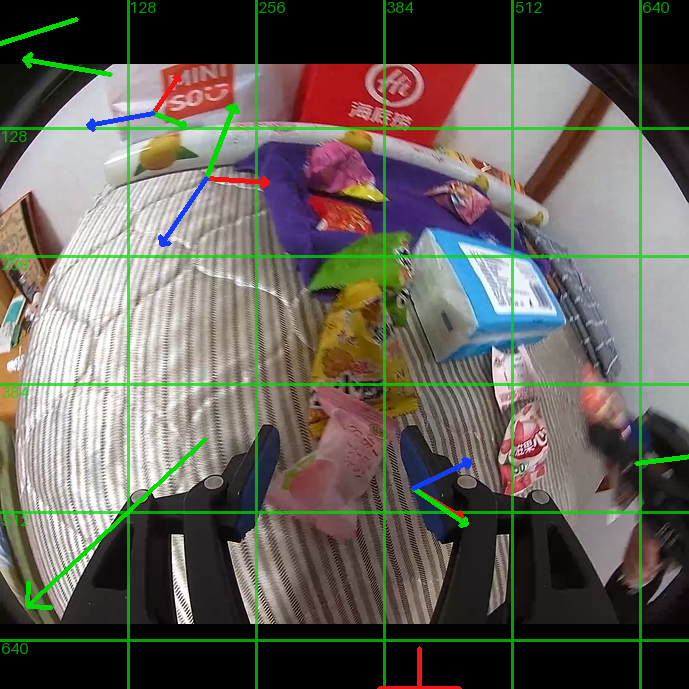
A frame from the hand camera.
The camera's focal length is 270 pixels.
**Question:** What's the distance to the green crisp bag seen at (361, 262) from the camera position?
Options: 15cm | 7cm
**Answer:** 15cm

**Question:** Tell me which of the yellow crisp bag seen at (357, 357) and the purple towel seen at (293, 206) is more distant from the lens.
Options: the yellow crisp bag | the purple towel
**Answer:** the purple towel

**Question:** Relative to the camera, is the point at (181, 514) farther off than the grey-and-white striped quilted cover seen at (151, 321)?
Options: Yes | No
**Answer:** No

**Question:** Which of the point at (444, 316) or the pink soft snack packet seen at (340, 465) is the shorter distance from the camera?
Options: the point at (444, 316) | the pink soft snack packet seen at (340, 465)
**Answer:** the pink soft snack packet seen at (340, 465)

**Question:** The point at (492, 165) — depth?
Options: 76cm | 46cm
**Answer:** 46cm

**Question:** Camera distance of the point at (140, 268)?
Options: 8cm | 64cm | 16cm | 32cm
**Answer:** 16cm

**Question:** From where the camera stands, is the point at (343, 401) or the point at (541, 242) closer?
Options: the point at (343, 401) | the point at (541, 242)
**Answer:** the point at (343, 401)

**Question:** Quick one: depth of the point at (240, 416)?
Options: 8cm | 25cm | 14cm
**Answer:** 14cm

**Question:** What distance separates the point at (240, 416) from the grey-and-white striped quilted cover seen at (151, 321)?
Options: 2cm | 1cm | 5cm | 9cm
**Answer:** 9cm

